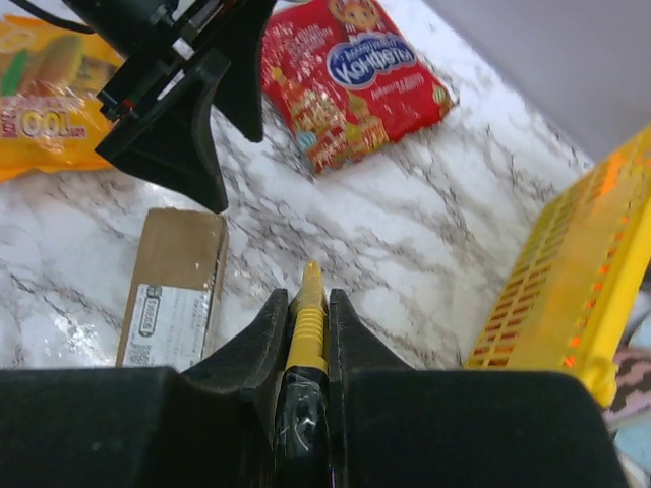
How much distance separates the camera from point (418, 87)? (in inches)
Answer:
19.3 inches
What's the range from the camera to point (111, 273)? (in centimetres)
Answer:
42.3 centimetres
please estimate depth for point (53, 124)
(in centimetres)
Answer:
39.1 centimetres
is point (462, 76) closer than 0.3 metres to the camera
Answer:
nope
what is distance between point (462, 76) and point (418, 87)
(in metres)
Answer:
0.119 metres
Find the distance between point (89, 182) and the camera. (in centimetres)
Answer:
44.4 centimetres
